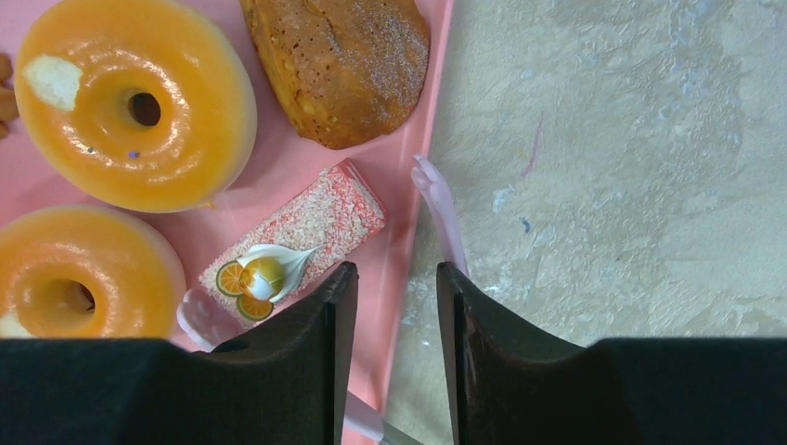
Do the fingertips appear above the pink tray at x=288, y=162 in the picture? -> no
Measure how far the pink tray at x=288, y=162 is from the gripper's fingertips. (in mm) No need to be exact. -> 63 mm
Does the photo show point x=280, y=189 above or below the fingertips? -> above
